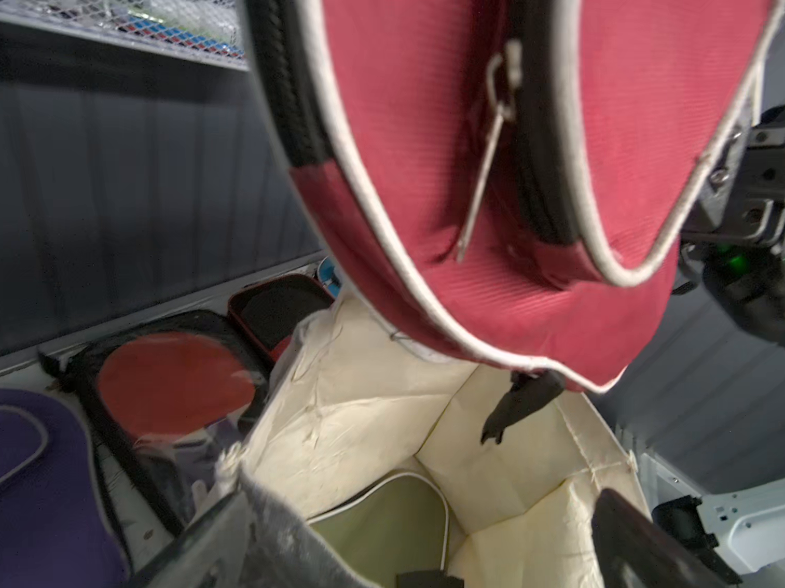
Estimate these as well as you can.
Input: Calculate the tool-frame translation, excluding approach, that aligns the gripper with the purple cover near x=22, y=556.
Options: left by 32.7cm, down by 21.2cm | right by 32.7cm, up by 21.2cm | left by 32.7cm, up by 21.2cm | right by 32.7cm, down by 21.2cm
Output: left by 32.7cm, down by 21.2cm
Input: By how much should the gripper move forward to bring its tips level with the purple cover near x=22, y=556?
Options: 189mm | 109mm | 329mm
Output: 109mm
